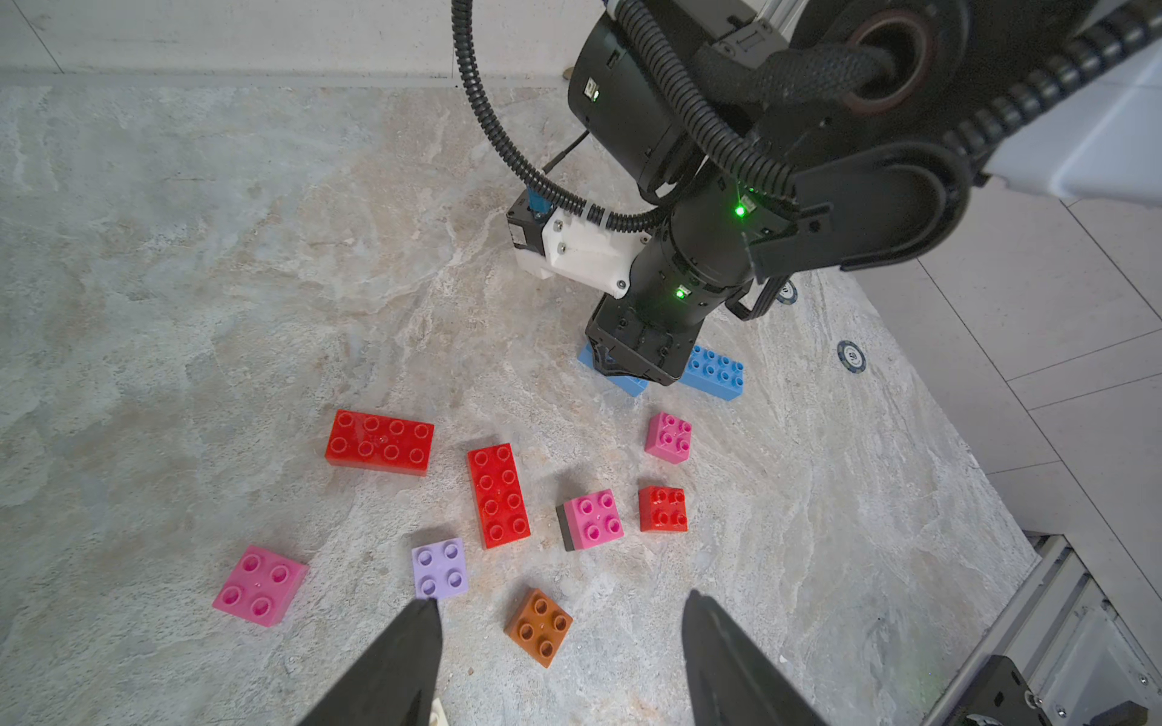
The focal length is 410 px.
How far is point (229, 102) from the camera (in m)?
0.339
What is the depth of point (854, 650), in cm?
34.4
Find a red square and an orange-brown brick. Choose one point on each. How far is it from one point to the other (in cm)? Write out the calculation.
Red square: at (663, 509), depth: about 31.7 cm
Orange-brown brick: at (540, 627), depth: about 25.6 cm
Difference in the image plane: about 10.5 cm
Depth difference = 31.7 - 25.6 = 6.1 cm
Straight-line distance = sqrt(difference in the image plane^2 + depth difference^2) = sqrt(10.5^2 + 6.1^2) = 12.1 cm
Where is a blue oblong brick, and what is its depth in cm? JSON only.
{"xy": [713, 372], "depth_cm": 37.4}
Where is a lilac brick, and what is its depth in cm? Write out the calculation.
Pixel: (439, 568)
Edges: (413, 574), (465, 566)
Size in the image = sqrt((465 - 413)^2 + (574 - 566)^2) = 53 px
Actual size: about 3.0 cm
Distance from the camera = focal length * actual size / size in the image = 410 * 3.0 / 53 = 23.2 cm
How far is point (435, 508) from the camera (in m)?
0.277
